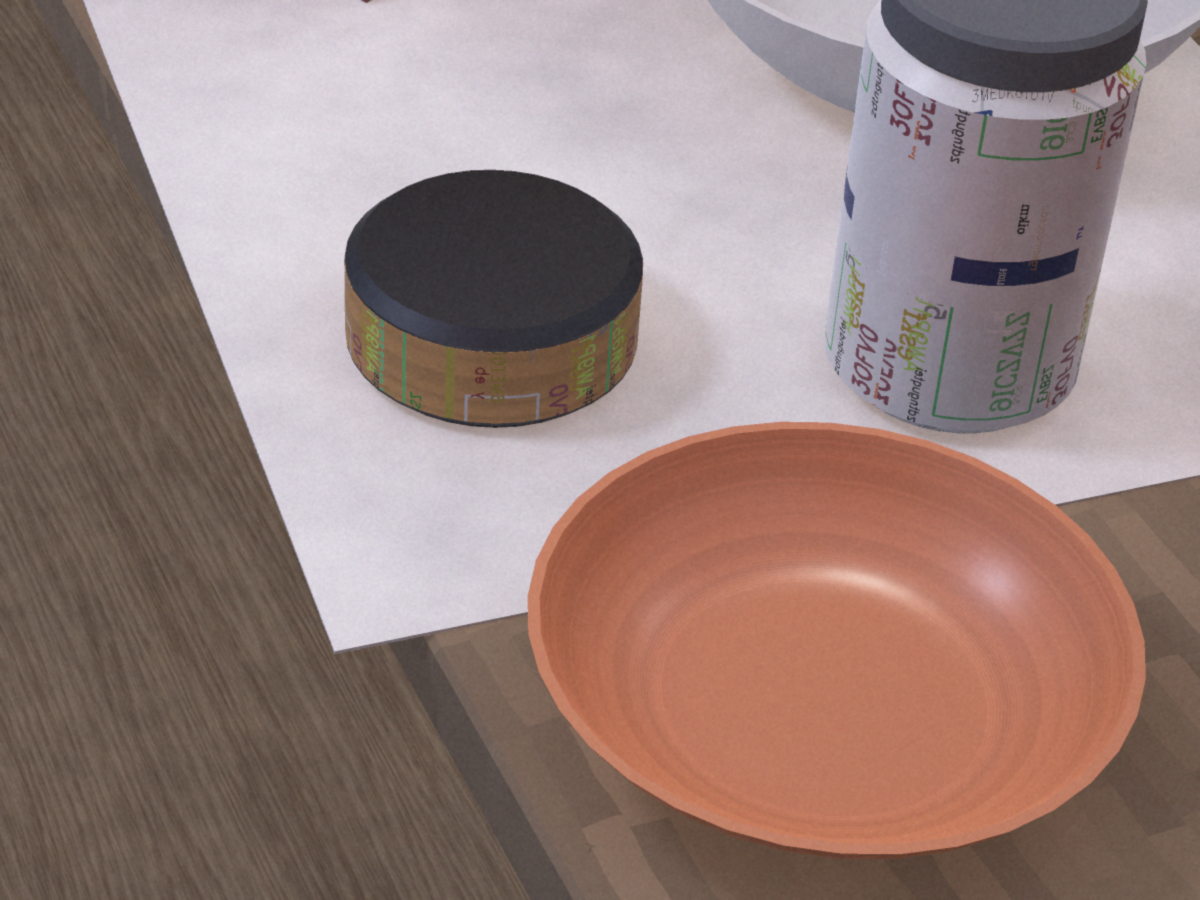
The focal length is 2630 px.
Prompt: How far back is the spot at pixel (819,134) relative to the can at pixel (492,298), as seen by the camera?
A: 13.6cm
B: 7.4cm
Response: A

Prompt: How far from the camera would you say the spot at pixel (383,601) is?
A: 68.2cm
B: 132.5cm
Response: A

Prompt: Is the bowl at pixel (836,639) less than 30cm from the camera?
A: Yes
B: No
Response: B

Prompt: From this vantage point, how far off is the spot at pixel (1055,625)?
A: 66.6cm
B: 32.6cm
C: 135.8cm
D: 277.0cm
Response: A

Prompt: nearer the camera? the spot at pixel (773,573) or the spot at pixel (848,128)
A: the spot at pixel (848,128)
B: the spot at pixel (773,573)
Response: B

